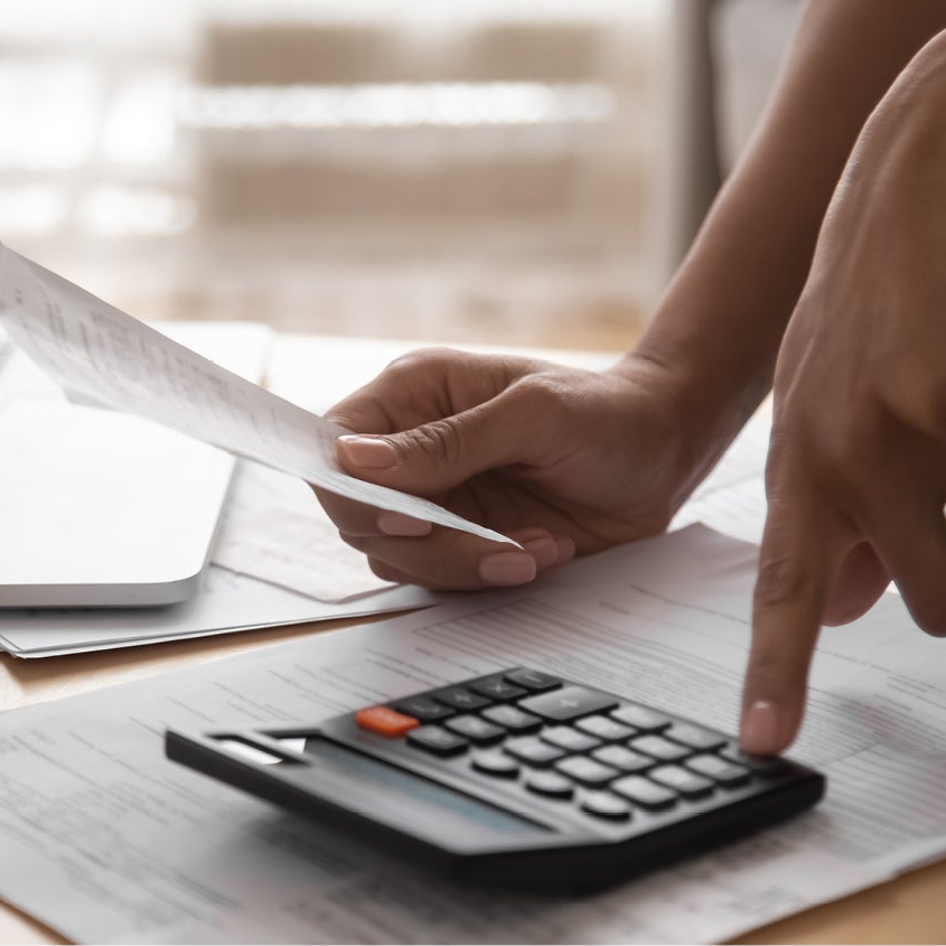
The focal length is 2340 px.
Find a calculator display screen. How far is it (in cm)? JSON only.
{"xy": [415, 787], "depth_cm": 49.8}
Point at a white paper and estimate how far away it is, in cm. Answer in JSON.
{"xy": [178, 389], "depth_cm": 57.8}
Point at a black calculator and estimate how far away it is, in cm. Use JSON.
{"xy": [513, 778], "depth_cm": 49.7}
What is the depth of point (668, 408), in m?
0.704
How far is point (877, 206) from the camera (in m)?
0.548
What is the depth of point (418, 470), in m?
0.638
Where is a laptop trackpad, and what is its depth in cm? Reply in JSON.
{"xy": [73, 443], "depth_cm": 76.6}
